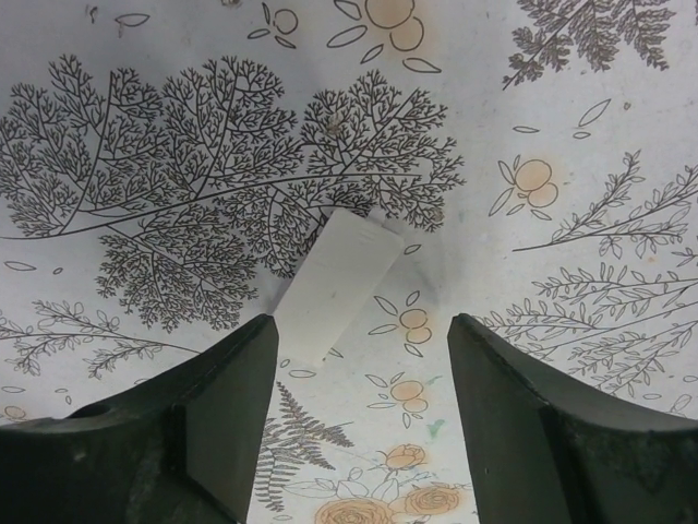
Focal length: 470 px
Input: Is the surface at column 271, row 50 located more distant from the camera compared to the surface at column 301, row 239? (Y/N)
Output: N
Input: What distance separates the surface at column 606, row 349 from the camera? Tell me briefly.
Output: The camera is 6.7 inches from the surface at column 606, row 349.
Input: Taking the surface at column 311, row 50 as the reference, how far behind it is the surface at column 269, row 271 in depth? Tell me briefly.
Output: Roughly 1.4 inches.
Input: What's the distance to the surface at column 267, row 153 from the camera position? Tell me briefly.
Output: Depth: 5.1 inches.
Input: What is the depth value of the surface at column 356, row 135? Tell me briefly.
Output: Roughly 5.0 inches.
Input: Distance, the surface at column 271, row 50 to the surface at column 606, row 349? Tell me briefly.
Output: I get 6.0 inches.
